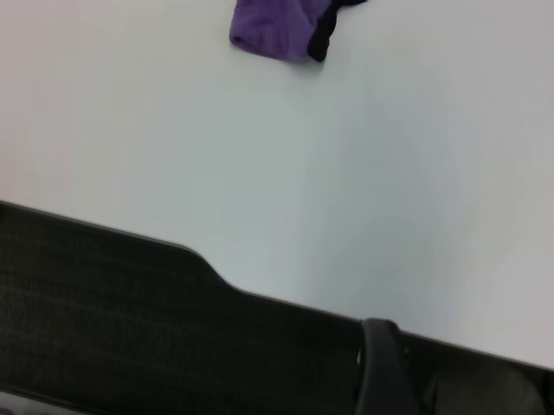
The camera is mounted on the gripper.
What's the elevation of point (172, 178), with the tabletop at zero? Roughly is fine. It's 0.00 m up.
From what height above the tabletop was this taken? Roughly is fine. The camera is at 0.45 m.
